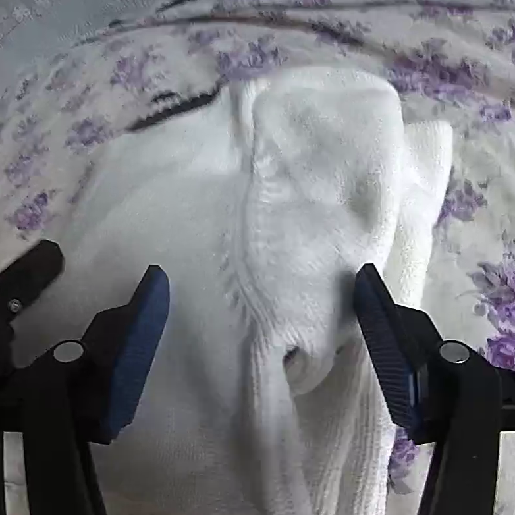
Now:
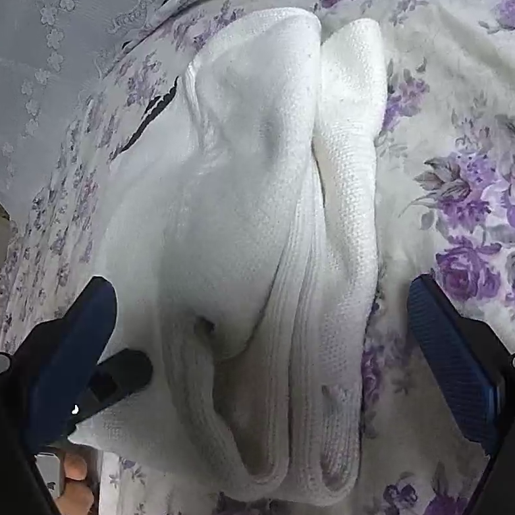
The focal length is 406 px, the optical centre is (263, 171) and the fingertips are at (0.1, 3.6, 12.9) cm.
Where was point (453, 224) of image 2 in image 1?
[502, 319]
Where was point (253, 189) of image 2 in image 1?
[353, 244]
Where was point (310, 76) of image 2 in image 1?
[400, 156]
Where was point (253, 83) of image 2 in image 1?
[343, 139]
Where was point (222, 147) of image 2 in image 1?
[283, 182]
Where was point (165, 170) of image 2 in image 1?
[201, 176]
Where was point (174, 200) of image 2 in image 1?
[232, 221]
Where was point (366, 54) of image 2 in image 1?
[441, 154]
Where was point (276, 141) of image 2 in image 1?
[371, 205]
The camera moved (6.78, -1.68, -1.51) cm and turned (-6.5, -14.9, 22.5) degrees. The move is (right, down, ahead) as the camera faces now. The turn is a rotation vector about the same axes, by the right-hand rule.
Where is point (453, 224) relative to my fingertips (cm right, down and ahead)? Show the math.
Match in image 1: (502, 319)
Lens distortion: too large to triangulate
Depth: about 11.1 cm
Right of the camera: about 5.7 cm
Down from the camera: about 1.6 cm
From the fingertips = (right, down, depth) - fingertips = (5.7, 1.6, 11.1) - (0.1, 3.6, 12.9) = (5.6, -2.0, -1.8) cm
Would closing now pinch that exact spot? no
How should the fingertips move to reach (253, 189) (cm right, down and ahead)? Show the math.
Match in image 1: (353, 244)
Lens distortion: small
Corrected for the turn = (353, 244) rotated by (6.5, 14.9, -22.5) degrees = (484, 138)
Shift in x = 484 - 253 = 231 px
Pixels from centre = 484 - 263 = 221 px
Depth = (focal length * move right - pixels from centre * move ahead) / shift = (406 * 6.78 - 221 * (-1.51)) / 231 = (2752.68 - (-333.71)) / 231 = 3086.39 / 231 = 13.4 cm
Right of the camera = (x - centre x) * depth / focal length = (253 - 263) * 13.4 / 406 = -0.3 cm
Down from the camera = (y - centre y) * depth / focal length = (189 - 171) * 13.4 / 406 = 0.6 cm
From the fingertips = (right, down, depth) - fingertips = (-0.3, 0.6, 13.4) - (0.1, 3.6, 12.9) = (-0.4, -3.0, 0.5) cm
Would closing now pinch that exact spot? no
